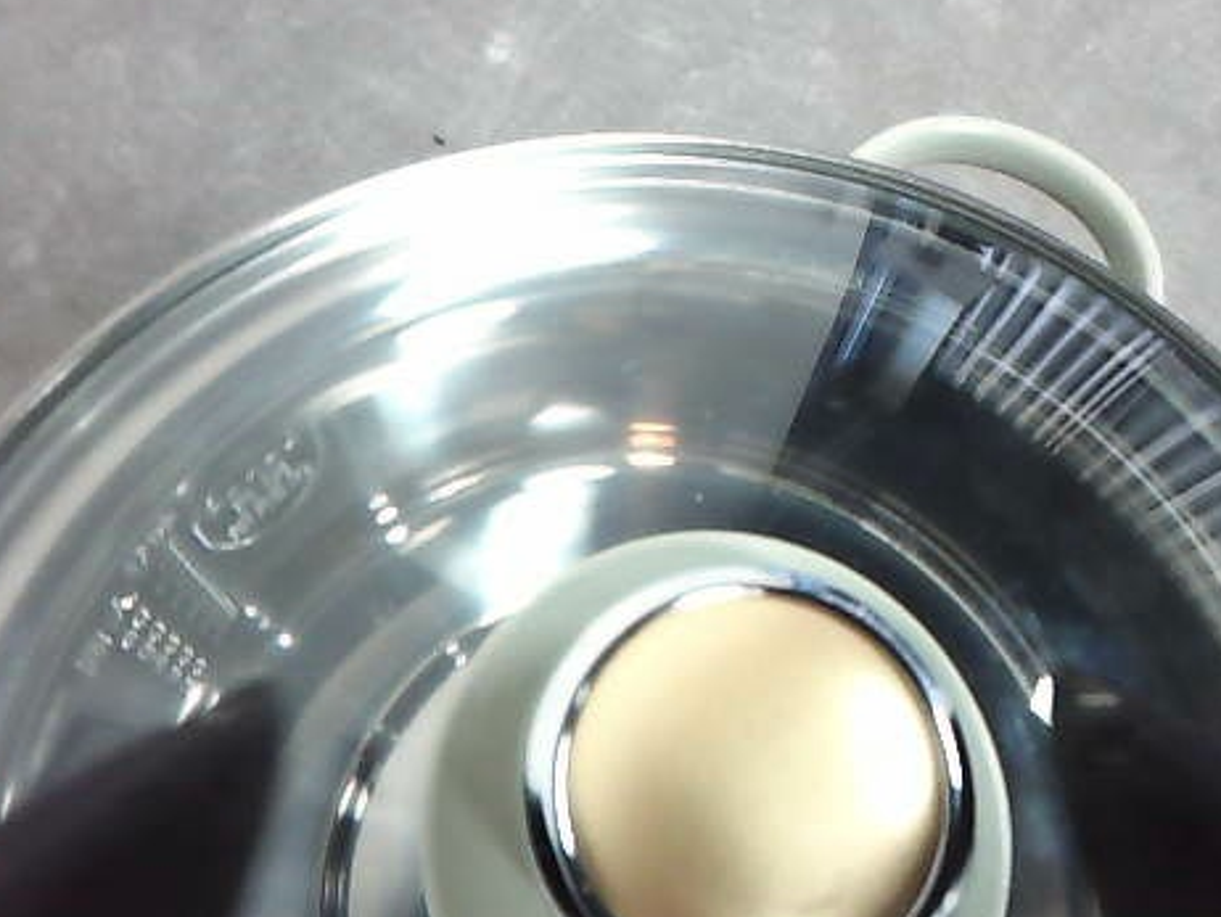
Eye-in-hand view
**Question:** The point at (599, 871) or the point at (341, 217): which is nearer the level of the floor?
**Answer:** The point at (341, 217).

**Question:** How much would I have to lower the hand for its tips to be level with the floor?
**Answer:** 18 cm.

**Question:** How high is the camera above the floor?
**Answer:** 32 cm.

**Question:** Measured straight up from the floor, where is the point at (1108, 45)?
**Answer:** 0 cm.

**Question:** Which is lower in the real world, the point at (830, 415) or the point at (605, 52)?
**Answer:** The point at (605, 52).

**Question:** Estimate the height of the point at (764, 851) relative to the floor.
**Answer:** 19 cm.

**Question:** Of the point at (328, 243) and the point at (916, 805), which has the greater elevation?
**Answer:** The point at (916, 805).

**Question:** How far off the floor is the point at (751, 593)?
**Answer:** 19 cm.

